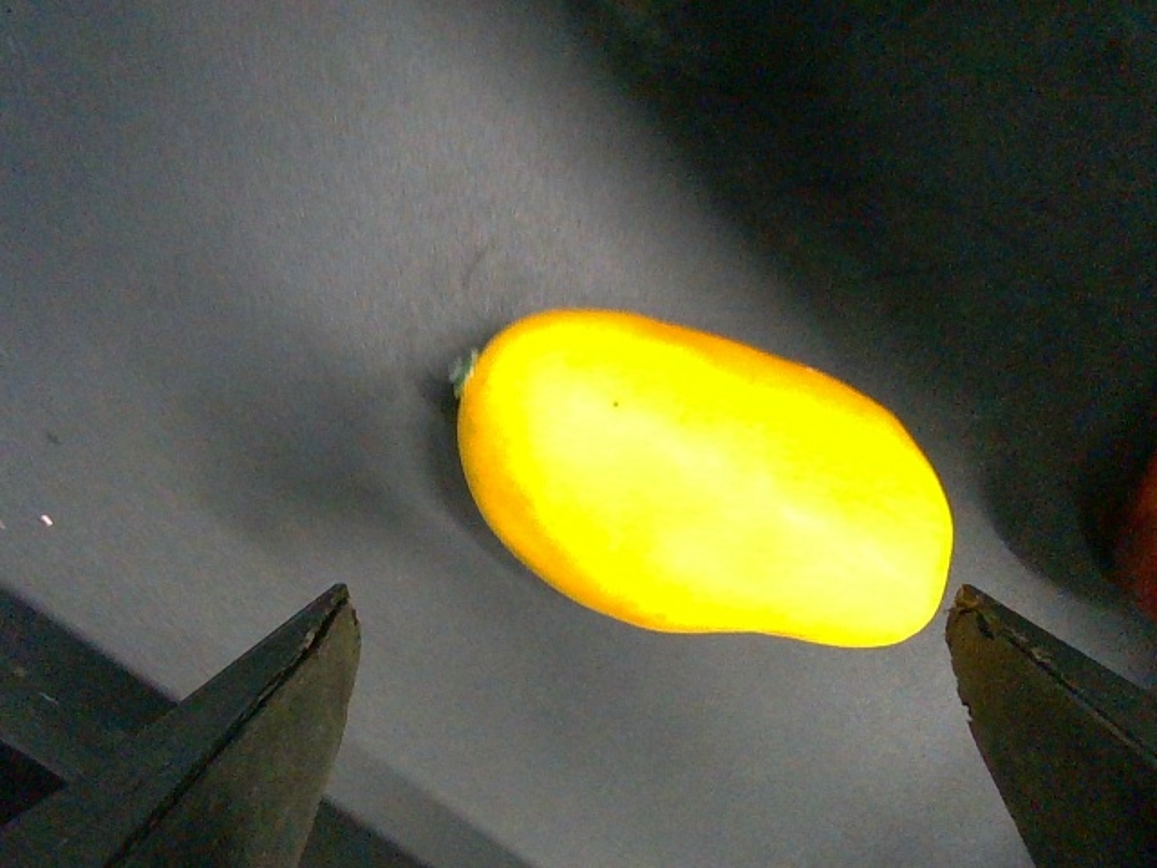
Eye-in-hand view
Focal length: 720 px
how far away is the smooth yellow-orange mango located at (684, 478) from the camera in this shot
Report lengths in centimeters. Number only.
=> 12
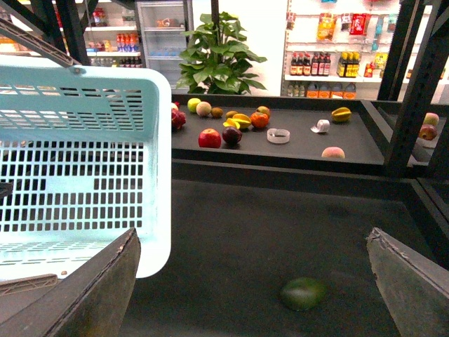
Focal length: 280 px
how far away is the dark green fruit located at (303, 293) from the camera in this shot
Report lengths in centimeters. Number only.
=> 52
